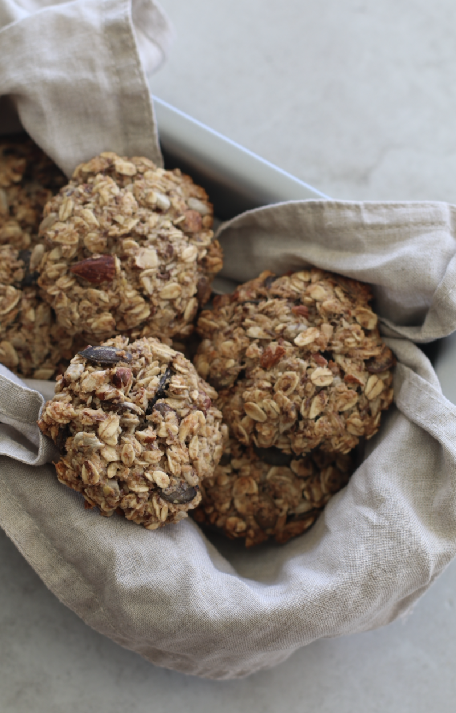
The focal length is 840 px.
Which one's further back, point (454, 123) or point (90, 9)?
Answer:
Point (454, 123)
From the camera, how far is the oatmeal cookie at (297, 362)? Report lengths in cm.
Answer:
28.8 cm
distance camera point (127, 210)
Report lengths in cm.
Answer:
29.2 cm
